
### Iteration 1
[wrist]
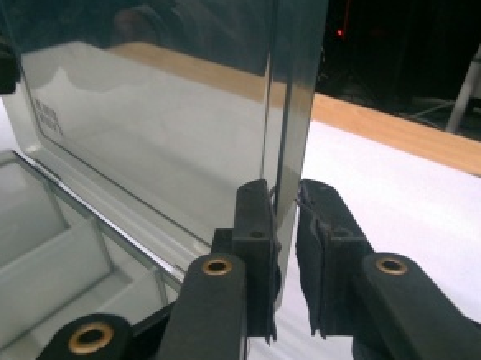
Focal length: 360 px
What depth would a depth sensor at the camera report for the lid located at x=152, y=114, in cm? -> The depth is 16.3cm.
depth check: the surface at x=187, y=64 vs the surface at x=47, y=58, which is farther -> The surface at x=47, y=58 is further away.
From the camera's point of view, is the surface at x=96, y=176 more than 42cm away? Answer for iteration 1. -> no

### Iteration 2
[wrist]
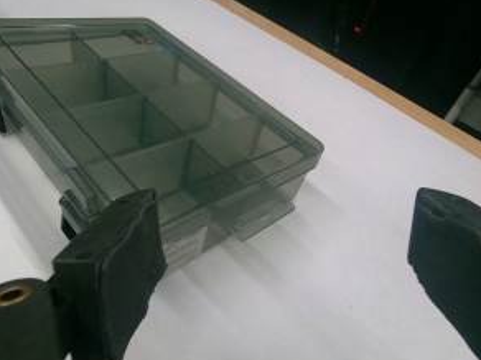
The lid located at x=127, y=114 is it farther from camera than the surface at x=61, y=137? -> yes
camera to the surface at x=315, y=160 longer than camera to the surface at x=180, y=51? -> no
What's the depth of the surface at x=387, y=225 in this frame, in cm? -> It's about 25.3cm away.
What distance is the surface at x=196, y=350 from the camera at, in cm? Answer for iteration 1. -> Around 4.9cm.
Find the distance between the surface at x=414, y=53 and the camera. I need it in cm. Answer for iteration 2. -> I'd say 154.8cm.
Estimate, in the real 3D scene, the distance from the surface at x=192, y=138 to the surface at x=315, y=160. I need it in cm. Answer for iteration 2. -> roughly 7.6cm
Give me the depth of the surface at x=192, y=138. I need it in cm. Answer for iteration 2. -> That's 20.4cm.
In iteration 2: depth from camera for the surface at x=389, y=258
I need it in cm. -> It's 23.0cm away.
